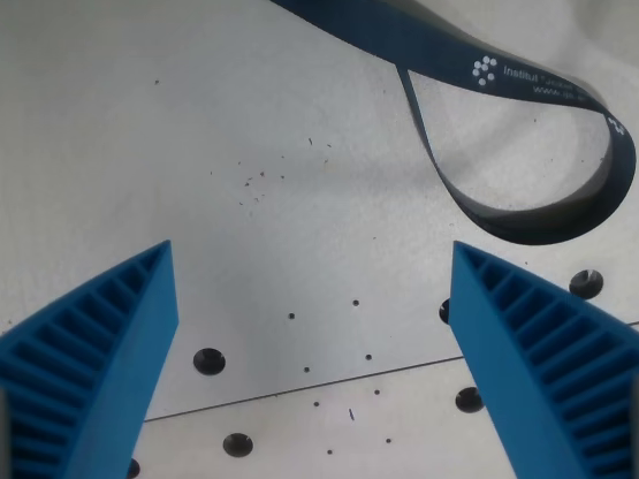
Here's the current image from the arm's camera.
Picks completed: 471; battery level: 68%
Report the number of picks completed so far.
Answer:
471 picks
How far off is the pale grey table near (x=118, y=138) from whoever took this picture? Reply in plain English.
Answer:
The range from the camera to the pale grey table near (x=118, y=138) is 336 mm.
the spot at (x=44, y=48) vs the spot at (x=238, y=448), which is further away
Reply in plain English.
Answer:
Depth comparison of the spot at (x=44, y=48) and the spot at (x=238, y=448): the farther is the spot at (x=238, y=448).
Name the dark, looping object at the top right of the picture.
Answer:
a lanyard strap
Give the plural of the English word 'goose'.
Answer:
geese
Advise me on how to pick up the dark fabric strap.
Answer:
Pinch one part of the band between the fingers and lift slowly so the loop doesn't snag.
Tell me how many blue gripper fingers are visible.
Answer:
There are two blue gripper fingers.
